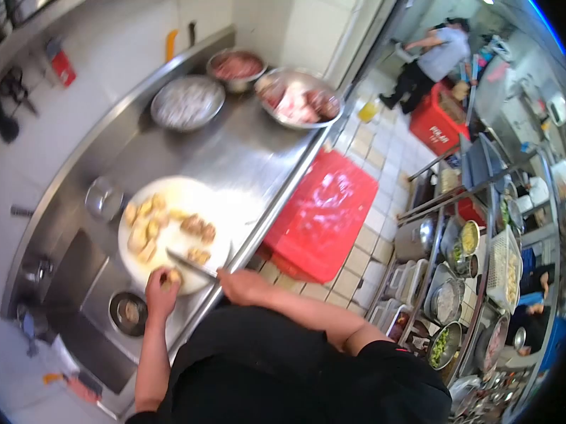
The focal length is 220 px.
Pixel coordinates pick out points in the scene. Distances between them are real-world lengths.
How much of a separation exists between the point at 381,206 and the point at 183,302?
5.539ft

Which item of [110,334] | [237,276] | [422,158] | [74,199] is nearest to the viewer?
[237,276]

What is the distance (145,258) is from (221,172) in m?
0.42

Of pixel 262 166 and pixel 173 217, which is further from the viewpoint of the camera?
pixel 262 166

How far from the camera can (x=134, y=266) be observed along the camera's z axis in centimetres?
54.0

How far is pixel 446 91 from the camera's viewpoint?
1.60 meters

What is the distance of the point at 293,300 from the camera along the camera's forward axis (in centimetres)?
43.5

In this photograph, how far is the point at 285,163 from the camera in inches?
33.31

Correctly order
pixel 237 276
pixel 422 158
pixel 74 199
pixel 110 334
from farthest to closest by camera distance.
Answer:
pixel 422 158 > pixel 110 334 > pixel 74 199 > pixel 237 276

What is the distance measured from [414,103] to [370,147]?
968 mm

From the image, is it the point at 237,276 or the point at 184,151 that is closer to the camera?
the point at 237,276

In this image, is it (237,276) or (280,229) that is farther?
(280,229)

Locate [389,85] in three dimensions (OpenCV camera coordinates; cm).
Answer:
(139.4, -156.7, 218.9)

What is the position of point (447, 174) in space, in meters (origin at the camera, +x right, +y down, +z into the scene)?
(1.433, -0.293, 1.475)

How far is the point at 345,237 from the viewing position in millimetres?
1053

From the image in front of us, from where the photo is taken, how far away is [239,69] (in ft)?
2.62

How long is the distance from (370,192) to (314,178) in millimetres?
350

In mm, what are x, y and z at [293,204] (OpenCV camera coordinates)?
(52, -38, 1078)

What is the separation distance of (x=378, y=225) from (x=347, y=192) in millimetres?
805

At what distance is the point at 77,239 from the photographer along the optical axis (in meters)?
0.58

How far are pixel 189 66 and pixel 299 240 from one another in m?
0.95

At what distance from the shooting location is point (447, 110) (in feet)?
5.70

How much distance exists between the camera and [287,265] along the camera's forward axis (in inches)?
41.13
